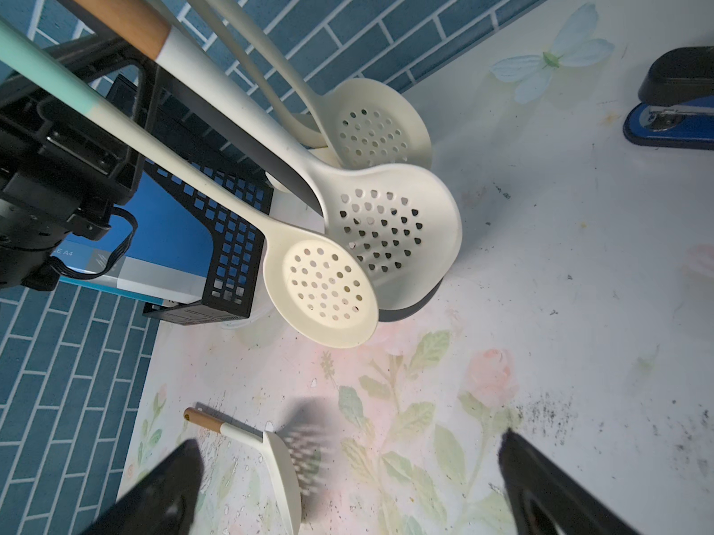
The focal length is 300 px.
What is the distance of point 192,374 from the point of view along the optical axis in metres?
0.585

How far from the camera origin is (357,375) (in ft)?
1.200

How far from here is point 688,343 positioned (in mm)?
221

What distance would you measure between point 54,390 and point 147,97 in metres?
0.777

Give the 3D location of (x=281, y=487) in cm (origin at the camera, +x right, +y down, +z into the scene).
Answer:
(-7.9, 21.4, 30.3)

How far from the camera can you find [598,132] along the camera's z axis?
11.94 inches

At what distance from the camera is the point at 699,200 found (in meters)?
0.245

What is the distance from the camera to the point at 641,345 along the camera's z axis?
0.235m

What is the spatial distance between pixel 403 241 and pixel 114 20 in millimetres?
190

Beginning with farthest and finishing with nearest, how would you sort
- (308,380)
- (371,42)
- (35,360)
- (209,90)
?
(35,360), (371,42), (308,380), (209,90)

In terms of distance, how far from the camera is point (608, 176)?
28.5 cm

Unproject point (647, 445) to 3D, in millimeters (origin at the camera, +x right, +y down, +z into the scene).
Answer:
(201, 116, 215)

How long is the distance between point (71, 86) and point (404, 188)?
0.587 feet

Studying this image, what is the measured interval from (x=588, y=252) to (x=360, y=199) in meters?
0.209

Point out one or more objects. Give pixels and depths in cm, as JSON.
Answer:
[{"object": "wooden handle", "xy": [126, 23], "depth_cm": 12.1}, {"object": "blue stapler", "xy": [698, 106], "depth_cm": 24.1}, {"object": "mint handle", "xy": [44, 73], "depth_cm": 11.4}]

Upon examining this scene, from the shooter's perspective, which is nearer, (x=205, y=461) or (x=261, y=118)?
(x=261, y=118)

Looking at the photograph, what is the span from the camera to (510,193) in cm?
33.1

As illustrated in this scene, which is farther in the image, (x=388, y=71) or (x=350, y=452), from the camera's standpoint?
(x=388, y=71)
